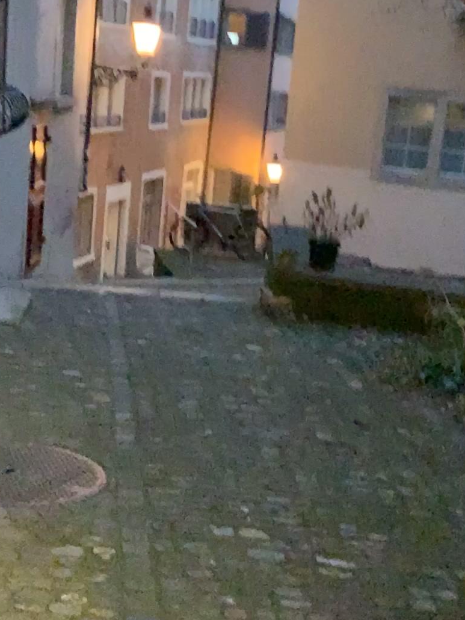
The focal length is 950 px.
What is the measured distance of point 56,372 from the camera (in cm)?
474

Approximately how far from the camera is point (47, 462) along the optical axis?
3633 millimetres

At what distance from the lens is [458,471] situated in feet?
13.6

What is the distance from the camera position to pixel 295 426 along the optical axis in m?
4.62

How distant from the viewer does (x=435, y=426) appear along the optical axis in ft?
16.2

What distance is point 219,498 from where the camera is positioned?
140 inches

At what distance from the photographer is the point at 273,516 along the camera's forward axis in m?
3.43

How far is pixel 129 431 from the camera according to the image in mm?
4255
